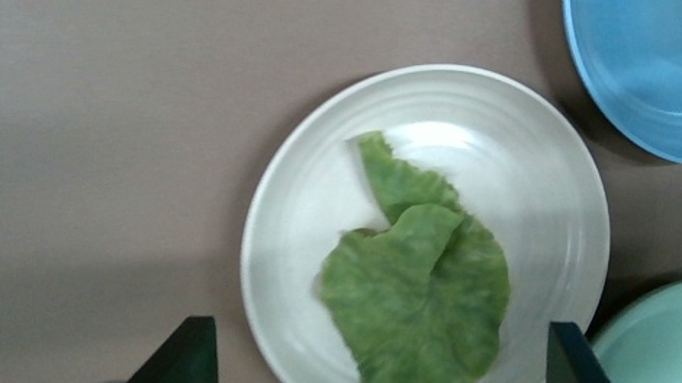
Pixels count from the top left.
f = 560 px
Dragging the blue plate near <646, 0> to the left in the image: away from the centre or toward the centre?
Answer: toward the centre
Which edge of the photo, right or left, is the blue plate near <646, 0> nearer to?
Answer: right
